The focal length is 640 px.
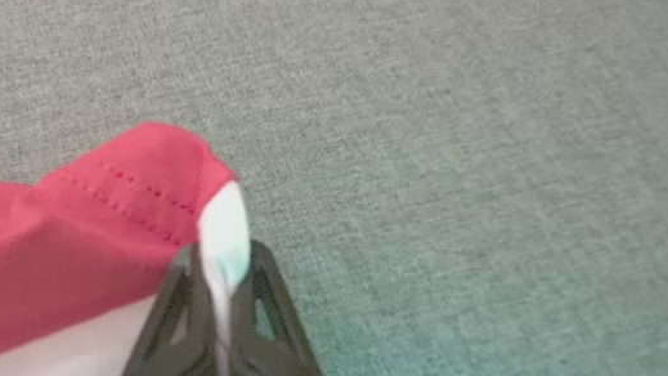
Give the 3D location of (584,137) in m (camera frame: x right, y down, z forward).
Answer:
(0.053, -0.011, 0.149)

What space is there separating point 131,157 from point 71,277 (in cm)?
2.4

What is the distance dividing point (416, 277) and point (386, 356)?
1.7 centimetres

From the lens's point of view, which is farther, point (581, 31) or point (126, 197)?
point (581, 31)

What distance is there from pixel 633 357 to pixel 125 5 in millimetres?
141

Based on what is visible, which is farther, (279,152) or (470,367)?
(279,152)

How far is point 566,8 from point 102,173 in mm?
128

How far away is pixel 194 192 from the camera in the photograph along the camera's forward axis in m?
0.107

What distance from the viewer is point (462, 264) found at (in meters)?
0.127

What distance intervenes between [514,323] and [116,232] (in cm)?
7.3

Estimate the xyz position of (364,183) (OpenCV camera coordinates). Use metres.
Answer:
(0.006, -0.001, 0.136)

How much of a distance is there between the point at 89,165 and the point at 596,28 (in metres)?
0.130

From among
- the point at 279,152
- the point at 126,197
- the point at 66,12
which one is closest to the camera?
the point at 126,197

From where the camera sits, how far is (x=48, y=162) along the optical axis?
0.130 m

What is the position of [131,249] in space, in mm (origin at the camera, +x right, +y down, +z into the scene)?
(-33, 10, 101)

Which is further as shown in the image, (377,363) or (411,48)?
(411,48)

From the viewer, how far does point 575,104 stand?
0.155 metres

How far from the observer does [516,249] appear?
5.12 inches

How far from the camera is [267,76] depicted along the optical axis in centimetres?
15.2

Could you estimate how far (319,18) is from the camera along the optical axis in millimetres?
167

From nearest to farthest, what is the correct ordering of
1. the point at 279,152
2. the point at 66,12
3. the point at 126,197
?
the point at 126,197 < the point at 279,152 < the point at 66,12

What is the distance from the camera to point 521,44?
167 mm

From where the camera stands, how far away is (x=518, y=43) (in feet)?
0.547
